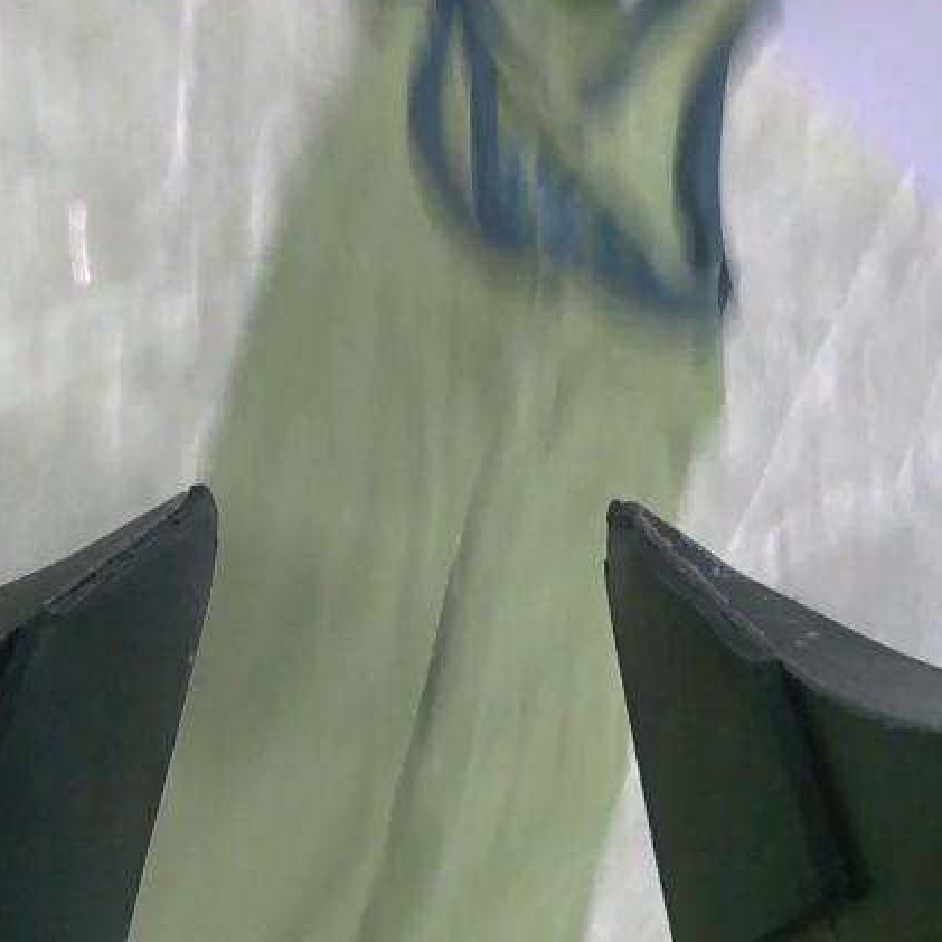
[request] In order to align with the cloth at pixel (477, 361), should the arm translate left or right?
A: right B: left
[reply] A: right
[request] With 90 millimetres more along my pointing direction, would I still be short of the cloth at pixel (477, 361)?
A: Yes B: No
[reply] A: Yes
